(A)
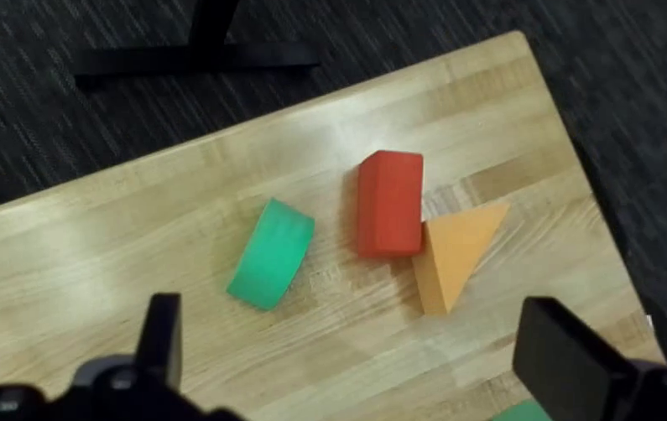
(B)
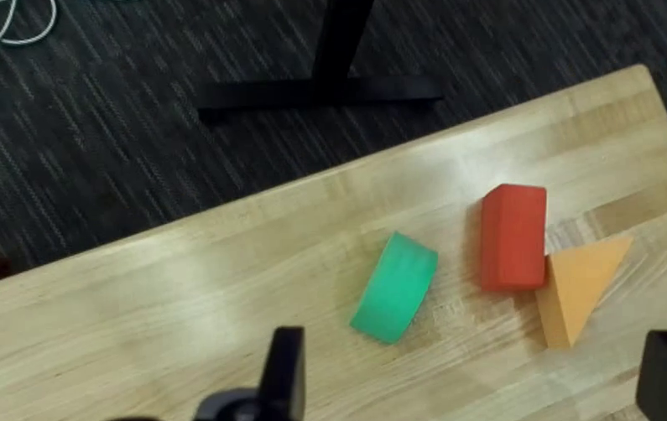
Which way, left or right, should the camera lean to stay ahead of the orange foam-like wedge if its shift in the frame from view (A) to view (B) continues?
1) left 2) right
2
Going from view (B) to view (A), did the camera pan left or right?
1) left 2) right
2
